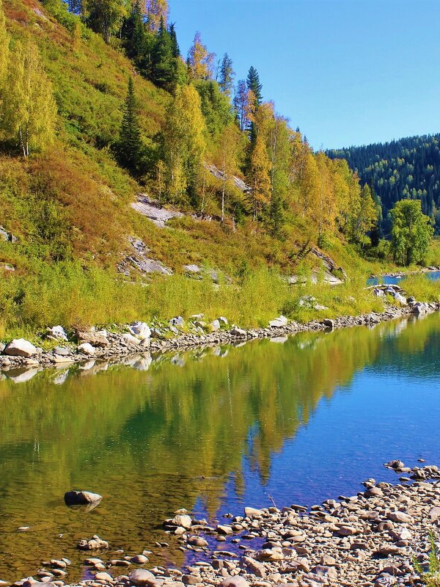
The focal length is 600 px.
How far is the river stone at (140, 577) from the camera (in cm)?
803.1
